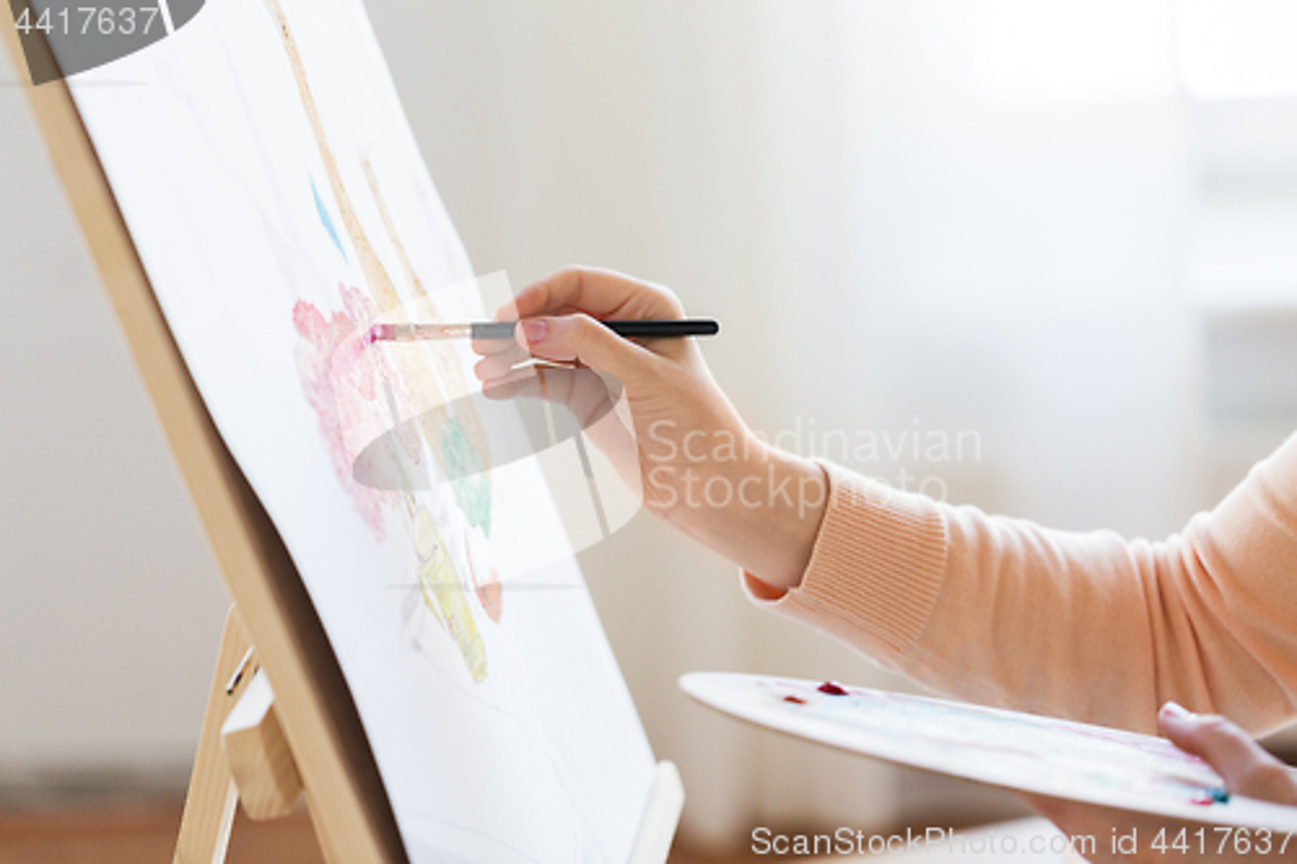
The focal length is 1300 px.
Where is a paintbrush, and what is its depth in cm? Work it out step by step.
Location: (512, 325)
Edges: (369, 333), (719, 328)
Size in the image = sqrt((719 - 369)^2 + (333 - 328)^2) = 350 px
Actual size: about 18.0 cm
Distance from the camera = focal length * actual size / size in the image = 1300 * 18.0 / 350 = 66.9 cm
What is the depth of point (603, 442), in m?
0.773
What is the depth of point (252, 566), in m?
0.479
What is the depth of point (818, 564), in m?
0.773
